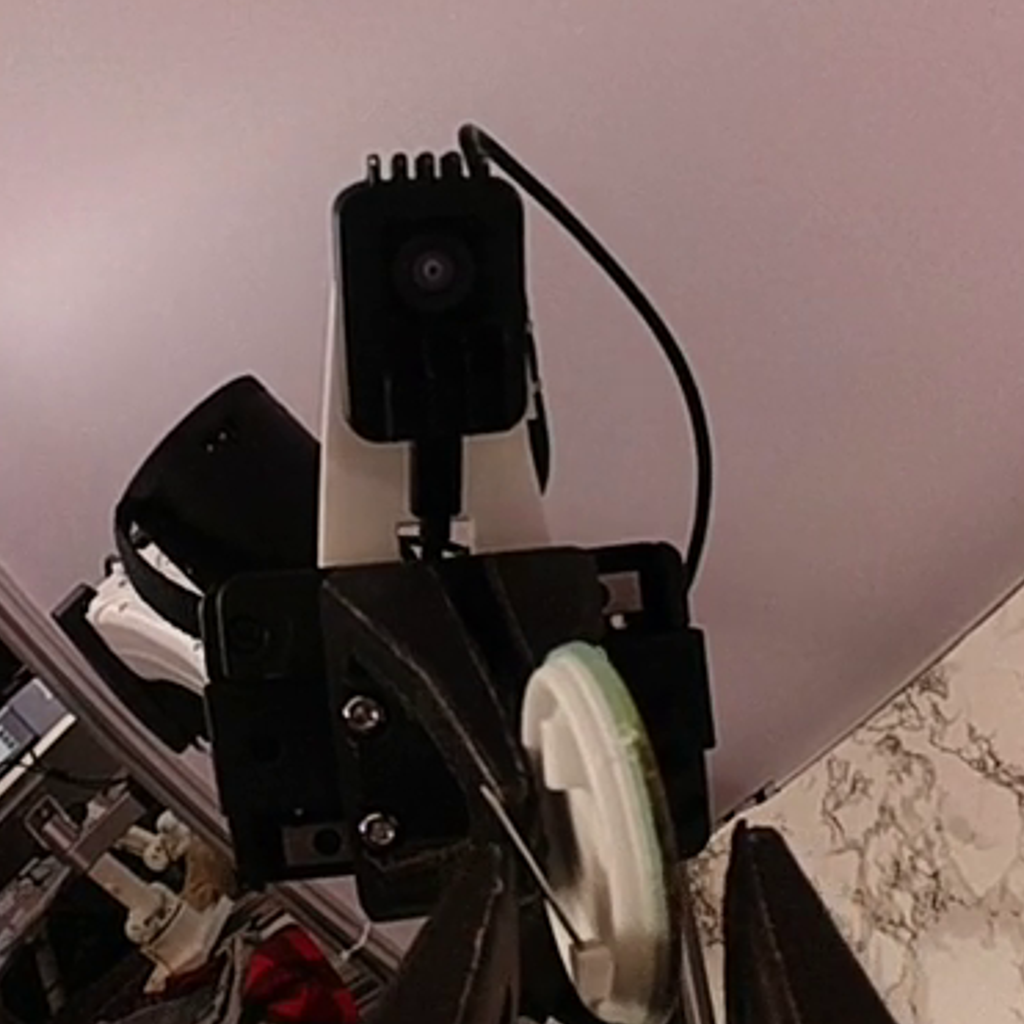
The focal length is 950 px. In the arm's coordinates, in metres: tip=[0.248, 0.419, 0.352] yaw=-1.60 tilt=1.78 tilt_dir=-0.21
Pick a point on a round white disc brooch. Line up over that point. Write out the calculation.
Round white disc brooch: pixel (594, 848)
Spot straight below the gripper: (609, 883)
Error right in the image ≈ 0.005 m
Error up in the image ≈ -0.006 m, after correcting for the viewing angle (in raw pixels, the point is above the landing spot)
Image right, in the arm's axes = (cos(yaw), sin(yaw)) = (cos(-1.60), sin(-1.60)) = (-0.029, -1.000)
Image up, in the arm's axes = (-sin(yaw), cos(yaw)) = (1.000, -0.029)
Move = error right · image right + error up · image up = 0.005 · (-0.029, -1.000) + (-0.006) · (1.000, -0.029) = (-0.006, -0.005) m
Target = tip + move = (0.248, 0.419) + (-0.006, -0.005) = (0.242, 0.414) m
Distance to move = √((-0.006)² + (-0.005)²) = 0.008 m
Lined up to begin with (within 0.02 m)? 0.008 < 0.02, so yes
